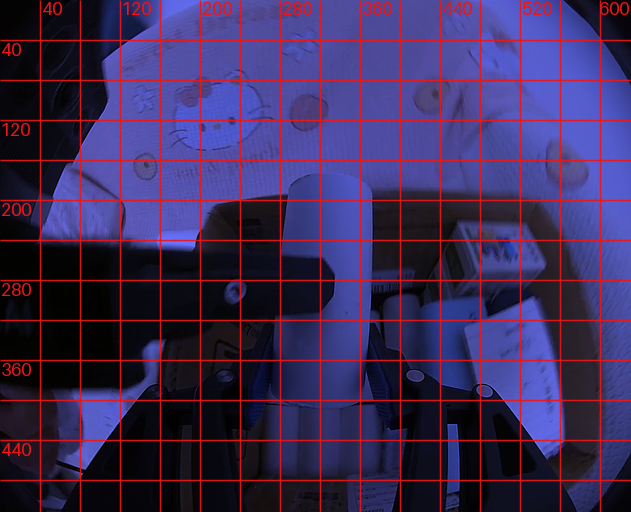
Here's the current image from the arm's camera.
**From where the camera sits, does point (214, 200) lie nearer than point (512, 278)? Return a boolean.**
false

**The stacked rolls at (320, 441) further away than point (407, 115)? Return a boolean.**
false

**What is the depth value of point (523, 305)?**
Looks like 0.131m.

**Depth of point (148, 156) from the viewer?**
About 0.345m from the camera.

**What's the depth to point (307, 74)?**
Estimated at 0.278m.

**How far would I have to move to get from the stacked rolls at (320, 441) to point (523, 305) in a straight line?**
Best guess: 0.208m.

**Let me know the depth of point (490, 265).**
About 0.138m from the camera.

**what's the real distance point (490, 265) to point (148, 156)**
~0.530m

